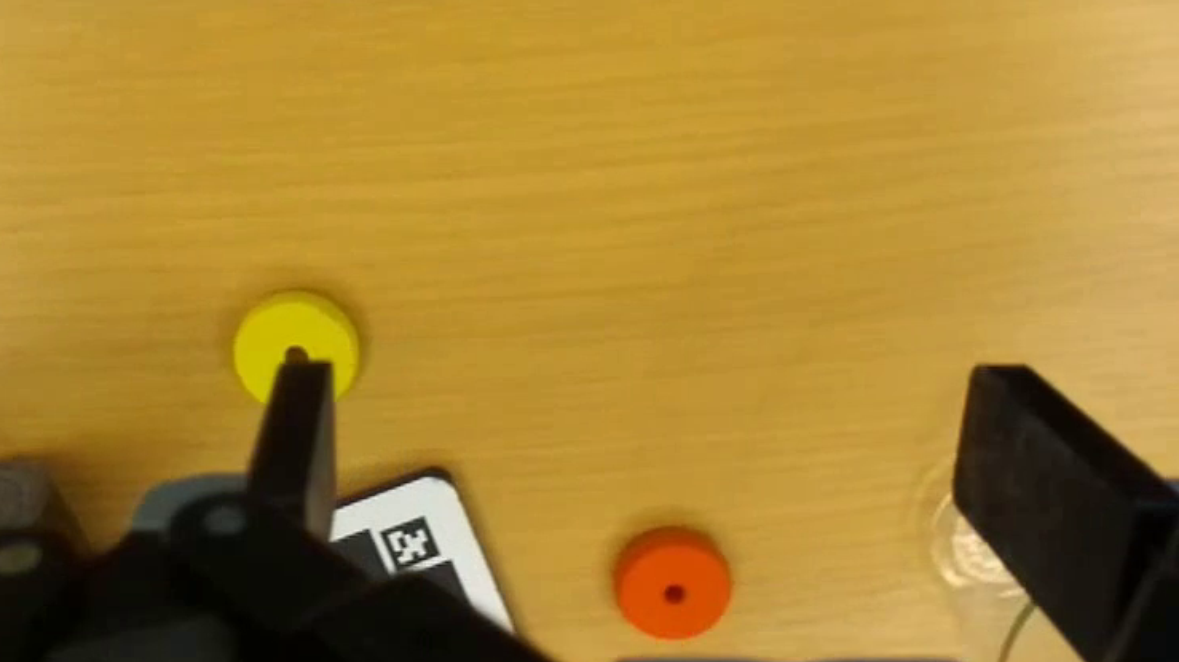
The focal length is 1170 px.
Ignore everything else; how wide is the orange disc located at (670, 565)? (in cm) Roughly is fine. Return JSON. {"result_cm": 4}
